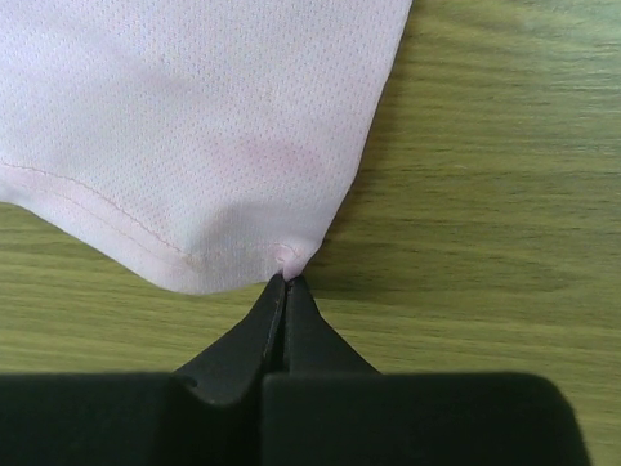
What depth does the camera see the spot at pixel x=615, y=287 at in millimeters? Leave out the unit. -> 125
How far back from the lens is the spot at pixel x=280, y=122 in millimeters? Leave out the unit. -> 115
Between the spot at pixel x=280, y=122 and the spot at pixel x=246, y=102, how far is it in millimeters? Leave out the unit. -> 9
What's the z-distance of the spot at pixel x=179, y=187 from the camera in millimeters? Leave out the unit. -> 133
distance camera the spot at pixel x=495, y=148
(in millimeters) Leave out the unit. -> 110
Checking: how far is the spot at pixel x=510, y=75 from my camera right now in millimeters? Leave out the unit. -> 99
